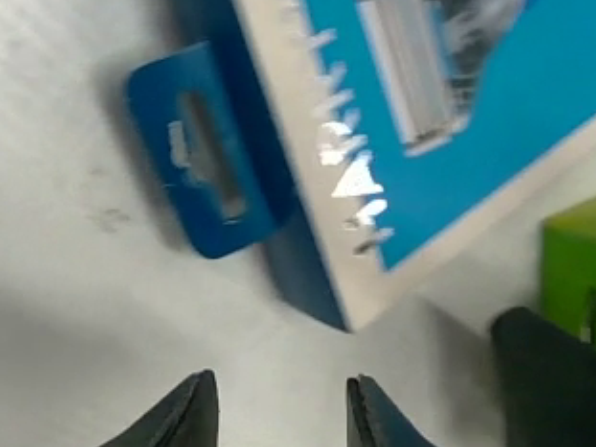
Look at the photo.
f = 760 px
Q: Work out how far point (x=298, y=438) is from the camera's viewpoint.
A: I'd estimate 24.2 centimetres.
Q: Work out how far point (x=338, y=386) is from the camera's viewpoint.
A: I'd estimate 24.7 centimetres.
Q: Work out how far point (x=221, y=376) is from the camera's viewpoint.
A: I'd estimate 21.9 centimetres.
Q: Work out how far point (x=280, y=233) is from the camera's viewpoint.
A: I'd estimate 19.8 centimetres.
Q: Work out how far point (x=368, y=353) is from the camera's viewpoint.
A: I'd estimate 25.2 centimetres.
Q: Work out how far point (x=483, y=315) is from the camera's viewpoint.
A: I'd estimate 28.3 centimetres.
